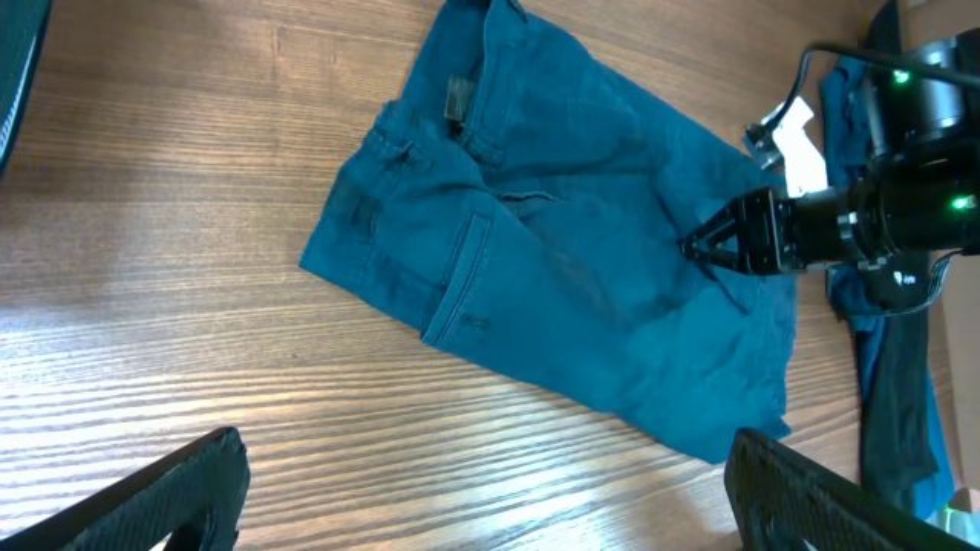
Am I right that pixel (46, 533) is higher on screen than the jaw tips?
No.
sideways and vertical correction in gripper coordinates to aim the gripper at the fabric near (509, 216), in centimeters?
The gripper should go 1.2 cm to the right and 3.4 cm down.
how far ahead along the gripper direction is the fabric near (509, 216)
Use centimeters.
23.4 cm in the pointing direction.
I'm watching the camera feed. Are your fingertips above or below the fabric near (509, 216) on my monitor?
In the shot, the fingertips are below the fabric near (509, 216).
